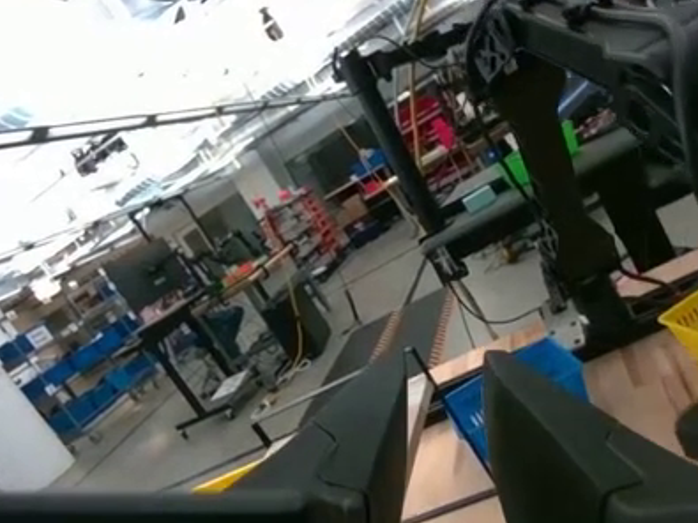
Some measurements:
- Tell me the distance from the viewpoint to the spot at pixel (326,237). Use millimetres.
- 5317 millimetres
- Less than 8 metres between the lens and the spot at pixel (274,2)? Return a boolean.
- true
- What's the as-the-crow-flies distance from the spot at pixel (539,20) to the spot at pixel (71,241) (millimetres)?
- 5231 millimetres
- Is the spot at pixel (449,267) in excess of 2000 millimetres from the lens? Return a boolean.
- false
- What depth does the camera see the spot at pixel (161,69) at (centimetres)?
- 472.4 centimetres
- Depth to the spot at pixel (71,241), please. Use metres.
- 5.003 metres
